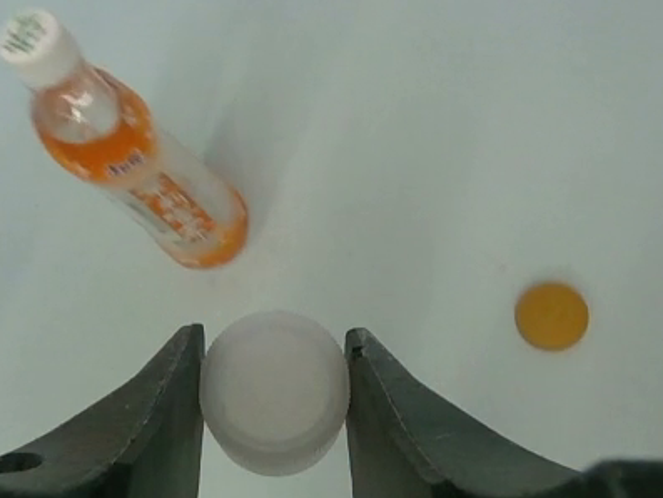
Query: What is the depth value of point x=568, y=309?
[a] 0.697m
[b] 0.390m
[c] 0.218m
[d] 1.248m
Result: b
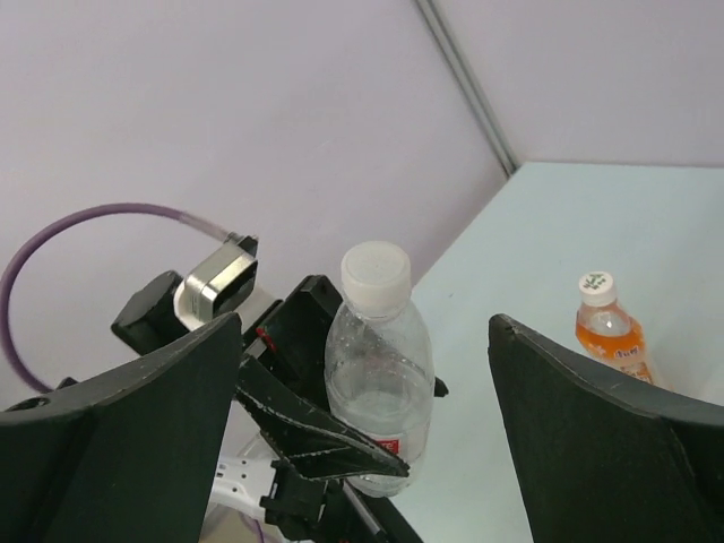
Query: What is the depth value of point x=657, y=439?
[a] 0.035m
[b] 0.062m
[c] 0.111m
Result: b
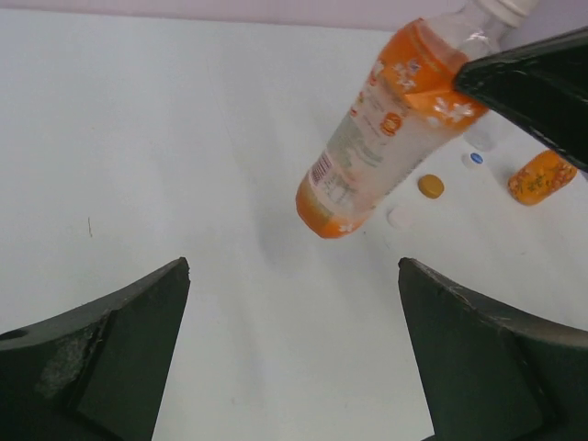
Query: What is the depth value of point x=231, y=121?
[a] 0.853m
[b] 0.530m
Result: b
